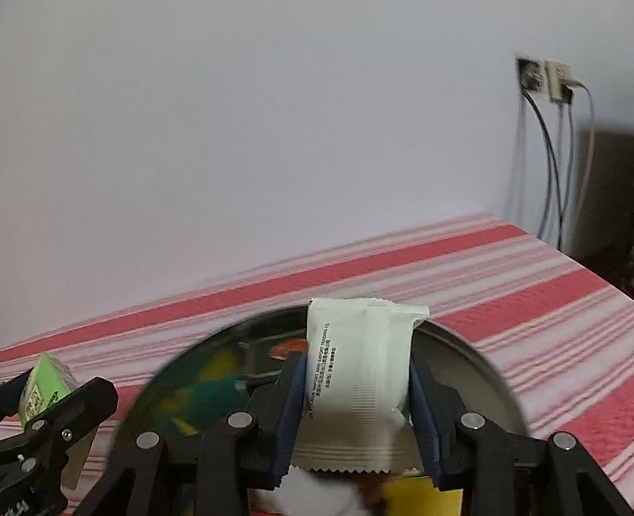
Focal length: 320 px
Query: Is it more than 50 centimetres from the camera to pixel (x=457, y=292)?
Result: no
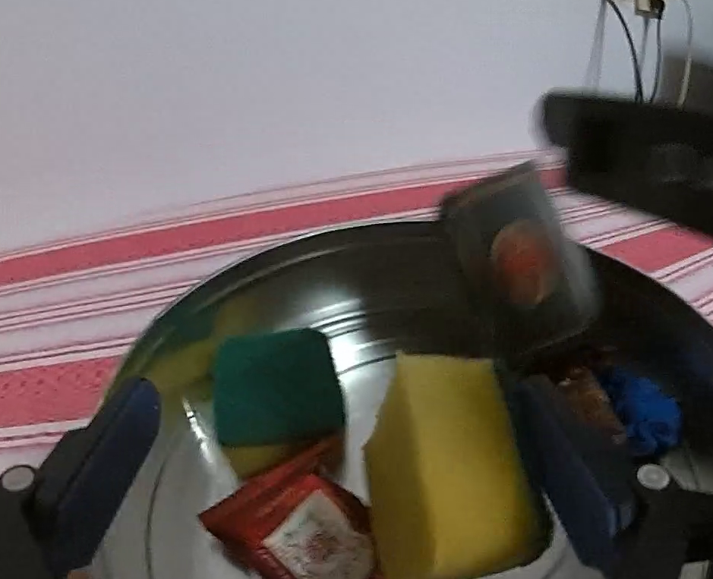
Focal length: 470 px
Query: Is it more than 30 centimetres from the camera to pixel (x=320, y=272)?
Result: no
